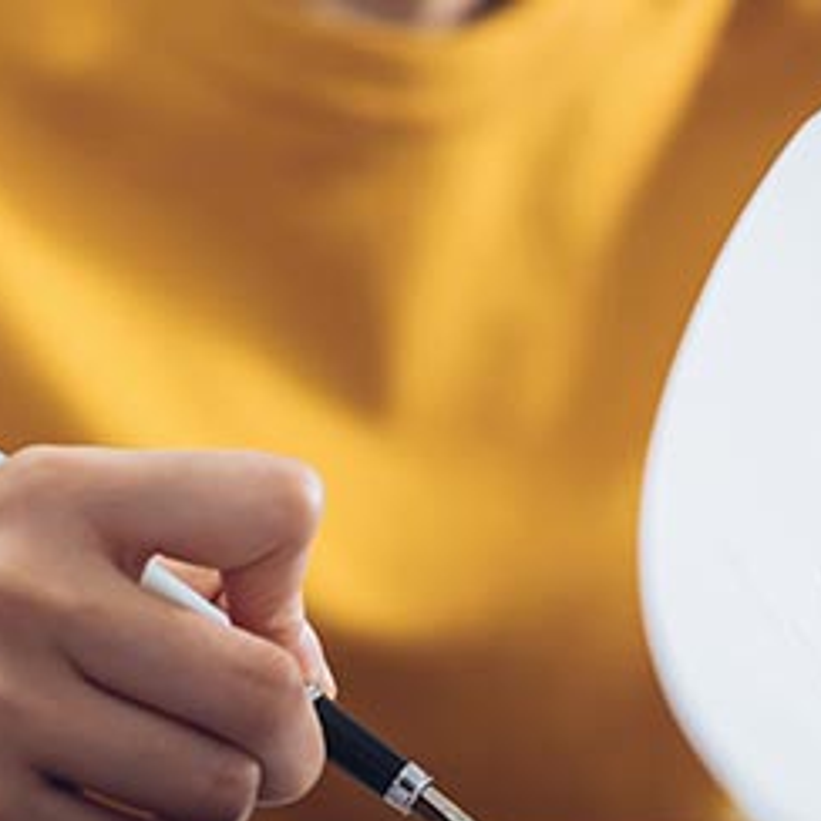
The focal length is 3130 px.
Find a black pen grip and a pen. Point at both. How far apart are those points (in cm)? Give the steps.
Black pen grip: pixel (358, 748), depth ≈ 58.7 cm
Pen: pixel (163, 583), depth ≈ 58.7 cm
Gap in the image plane ≈ 4.8 cm
Depth gap = 58.7 - 58.7 = 0.0 cm
Total distance = √(gap in the image plane² + depth gap²) = √(4.8² + 0.0²) = 4.8 cm
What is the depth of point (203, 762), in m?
0.57
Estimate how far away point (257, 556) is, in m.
0.57
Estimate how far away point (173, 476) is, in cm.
56.4
